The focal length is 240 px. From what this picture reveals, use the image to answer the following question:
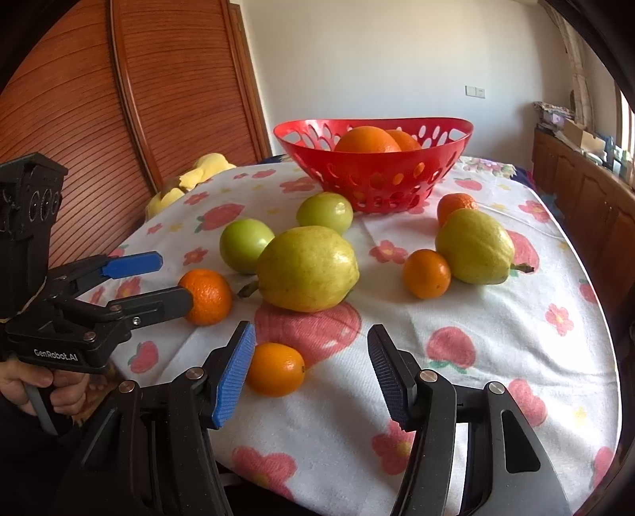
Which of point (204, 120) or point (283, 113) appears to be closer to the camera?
point (204, 120)

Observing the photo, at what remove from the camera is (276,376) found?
4.60 inches

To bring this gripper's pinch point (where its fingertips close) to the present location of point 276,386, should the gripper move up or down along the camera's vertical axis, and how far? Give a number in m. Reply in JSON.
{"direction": "down", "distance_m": 0.028}

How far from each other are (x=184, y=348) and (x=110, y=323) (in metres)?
0.087

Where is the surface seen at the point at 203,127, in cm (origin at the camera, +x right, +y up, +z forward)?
(-49.0, 61.8, 91.1)

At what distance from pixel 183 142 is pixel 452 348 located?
109.9 cm

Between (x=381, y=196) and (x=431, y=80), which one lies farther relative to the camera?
(x=431, y=80)

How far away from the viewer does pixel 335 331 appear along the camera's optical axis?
6.27 inches

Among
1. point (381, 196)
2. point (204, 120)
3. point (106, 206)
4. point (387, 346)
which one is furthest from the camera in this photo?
point (204, 120)

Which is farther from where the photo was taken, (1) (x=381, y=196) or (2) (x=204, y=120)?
(2) (x=204, y=120)

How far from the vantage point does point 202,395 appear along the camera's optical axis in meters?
0.066

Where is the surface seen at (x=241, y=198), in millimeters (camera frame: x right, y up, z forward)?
(-112, 106, 376)

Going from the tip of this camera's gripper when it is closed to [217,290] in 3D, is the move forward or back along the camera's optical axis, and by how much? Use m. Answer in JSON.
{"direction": "forward", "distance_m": 0.038}

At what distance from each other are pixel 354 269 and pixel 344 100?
211.8 centimetres

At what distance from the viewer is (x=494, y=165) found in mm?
975

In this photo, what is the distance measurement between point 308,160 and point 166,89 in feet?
3.114

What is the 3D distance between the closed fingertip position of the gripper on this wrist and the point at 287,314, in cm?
5.1

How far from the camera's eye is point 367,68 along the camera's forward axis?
1.469 metres

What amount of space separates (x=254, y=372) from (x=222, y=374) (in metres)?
0.049

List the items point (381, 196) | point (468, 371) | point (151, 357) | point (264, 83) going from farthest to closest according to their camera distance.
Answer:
point (264, 83) → point (381, 196) → point (151, 357) → point (468, 371)

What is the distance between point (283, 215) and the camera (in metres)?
0.304

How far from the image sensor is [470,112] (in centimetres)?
137.6

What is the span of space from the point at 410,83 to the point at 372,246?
6.543ft

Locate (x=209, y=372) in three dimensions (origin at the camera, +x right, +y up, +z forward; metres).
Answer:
(-0.036, -0.039, 0.075)

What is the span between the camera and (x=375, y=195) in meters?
0.233

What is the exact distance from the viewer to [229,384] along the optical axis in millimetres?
76

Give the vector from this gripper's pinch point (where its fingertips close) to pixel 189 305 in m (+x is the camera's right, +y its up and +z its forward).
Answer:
(-0.074, 0.012, 0.003)
